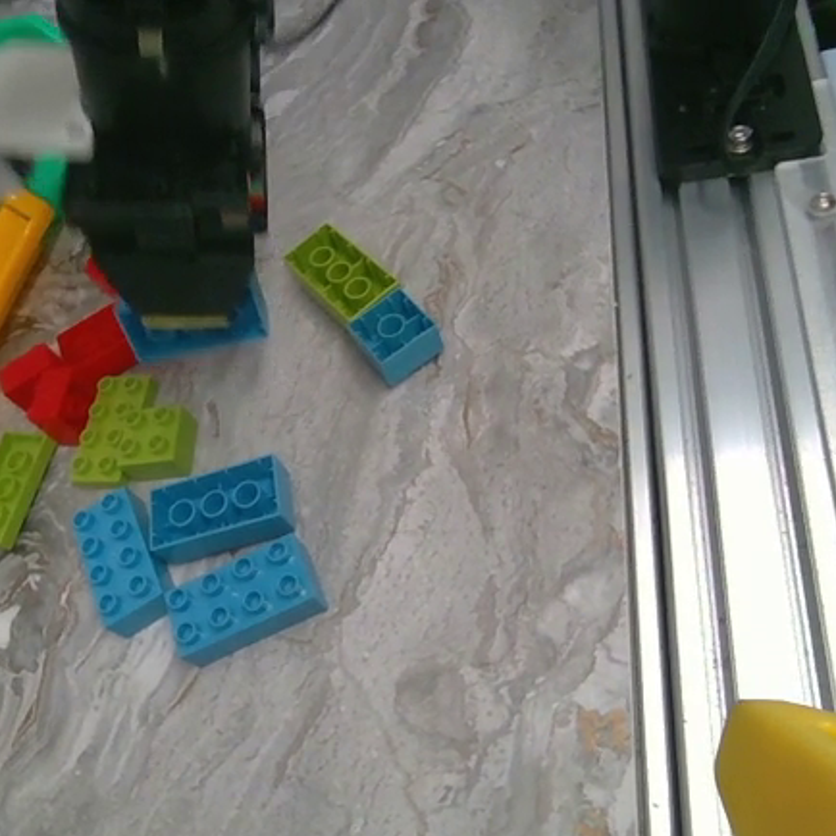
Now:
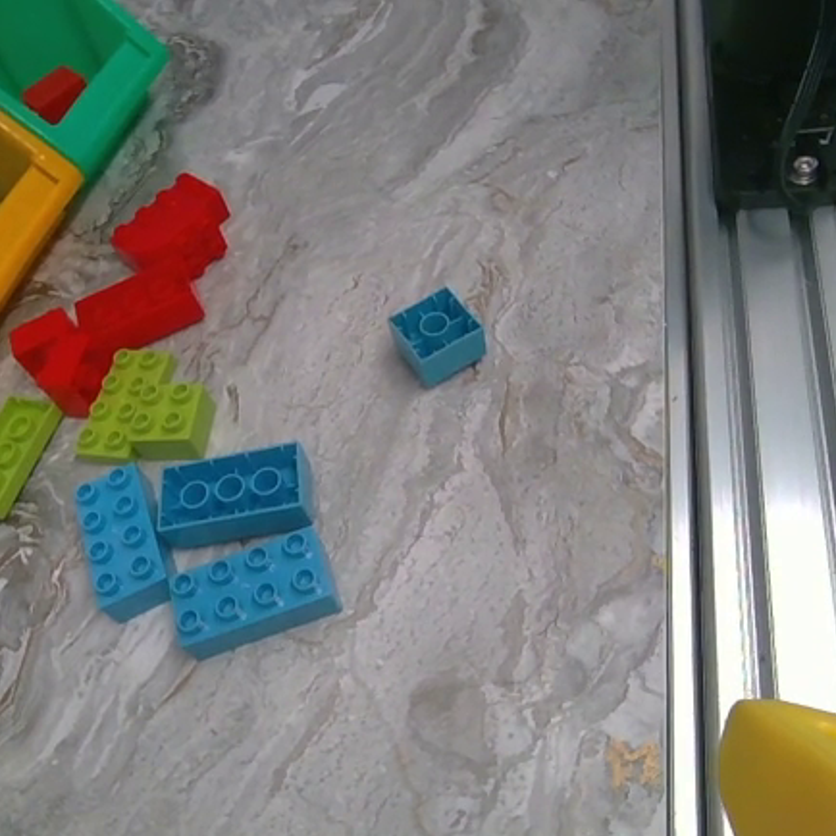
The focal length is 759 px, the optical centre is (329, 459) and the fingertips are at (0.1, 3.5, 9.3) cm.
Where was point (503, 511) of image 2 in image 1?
[471, 501]
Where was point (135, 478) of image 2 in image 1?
[127, 501]
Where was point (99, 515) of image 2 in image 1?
[96, 540]
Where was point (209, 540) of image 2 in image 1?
[201, 553]
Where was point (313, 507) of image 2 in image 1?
[294, 513]
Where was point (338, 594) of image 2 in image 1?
[322, 594]
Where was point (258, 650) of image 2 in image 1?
[254, 653]
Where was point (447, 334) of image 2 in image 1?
[405, 333]
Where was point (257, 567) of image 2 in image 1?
[243, 576]
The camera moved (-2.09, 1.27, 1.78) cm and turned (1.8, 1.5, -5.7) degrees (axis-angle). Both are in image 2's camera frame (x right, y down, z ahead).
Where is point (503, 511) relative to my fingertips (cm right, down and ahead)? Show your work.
Match in image 1: (471, 501)
Lens distortion: small
With the camera's turn undone = (471, 501) rotated by (-1.8, -1.5, 5.7) degrees = (445, 538)
Parallax in x = 445 − 503 = -58 px
Pixels from centre = 445 − 329 = 116 px
Depth = (focal length × move right − pixels from centre × move ahead) / parallax = (759 × (-2.09) − 116 × 1.78) / (-58) = (-1586.31 − 206.48) / (-58) = -1792.79 / (-58) = 30.9 cm
Right of the camera = (x − centre x) × depth / focal length = (503 − 329) × 30.9 / 759 = 7.1 cm
Down from the camera = (y − centre y) × depth / focal length = (511 − 459) × 30.9 / 759 = 2.1 cm
Offset = (right, down, depth) − fingertips = (7.1, 2.1, 30.9) − (0.1, 3.5, 9.3) = (7.0, -1.4, 21.6) cm
Between the fingers? no
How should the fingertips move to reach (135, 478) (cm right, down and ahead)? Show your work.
Match in image 1: (127, 501)
Lens distortion: small
With the camera's turn undone = (127, 501) rotated by (-1.8, -1.5, 5.7) degrees = (101, 504)
Parallax in x = 101 − 135 = -34 px
Pixels from centre = 101 − 329 = -228 px
Depth = (focal length × move right − pixels from centre × move ahead) / parallax = (759 × (-2.09) − (-228) × 1.78) / (-34) = (-1586.31 − (-405.84)) / (-34) = -1180.47 / (-34) = 34.7 cm
Right of the camera = (x − centre x) × depth / focal length = (135 − 329) × 34.7 / 759 = -8.9 cm
Down from the camera = (y − centre y) × depth / focal length = (478 − 459) × 34.7 / 759 = 0.9 cm
Offset = (right, down, depth) − fingertips = (-8.9, 0.9, 34.7) − (0.1, 3.5, 9.3) = (-9.0, -2.6, 25.4) cm
Between the fingers? no
